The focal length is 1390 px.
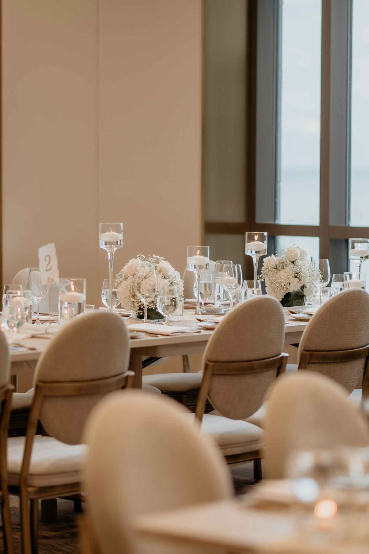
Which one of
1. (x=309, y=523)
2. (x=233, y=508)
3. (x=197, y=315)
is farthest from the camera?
(x=197, y=315)

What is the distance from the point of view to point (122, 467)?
7.07 ft

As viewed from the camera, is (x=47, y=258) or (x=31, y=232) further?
(x=31, y=232)

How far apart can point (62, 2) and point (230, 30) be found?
1.80 meters

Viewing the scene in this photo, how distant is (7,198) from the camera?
905 cm

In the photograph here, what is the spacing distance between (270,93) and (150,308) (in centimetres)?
518

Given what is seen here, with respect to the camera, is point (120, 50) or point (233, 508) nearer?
point (233, 508)

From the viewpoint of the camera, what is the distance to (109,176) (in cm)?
984

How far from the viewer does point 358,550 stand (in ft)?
5.58

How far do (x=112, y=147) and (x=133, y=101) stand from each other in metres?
0.40

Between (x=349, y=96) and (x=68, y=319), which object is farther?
(x=349, y=96)

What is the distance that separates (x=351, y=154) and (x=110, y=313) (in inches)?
230

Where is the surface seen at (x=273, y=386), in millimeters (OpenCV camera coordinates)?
(333, 412, 5220)

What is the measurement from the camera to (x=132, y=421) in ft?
7.38

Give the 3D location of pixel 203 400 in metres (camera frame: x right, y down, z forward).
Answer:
(0.06, 0.42, 4.79)

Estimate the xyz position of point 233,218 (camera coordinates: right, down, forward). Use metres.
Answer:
(0.39, -0.46, 10.96)

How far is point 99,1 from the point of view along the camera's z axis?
9.66m

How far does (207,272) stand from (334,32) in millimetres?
2681

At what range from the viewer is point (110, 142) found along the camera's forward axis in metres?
9.83

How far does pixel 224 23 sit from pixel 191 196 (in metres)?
1.39

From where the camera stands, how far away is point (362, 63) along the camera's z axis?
9714 millimetres

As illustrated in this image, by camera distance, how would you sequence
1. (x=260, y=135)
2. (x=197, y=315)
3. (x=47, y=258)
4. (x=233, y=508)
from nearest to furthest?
(x=233, y=508)
(x=47, y=258)
(x=197, y=315)
(x=260, y=135)

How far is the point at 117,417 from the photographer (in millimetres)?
2229
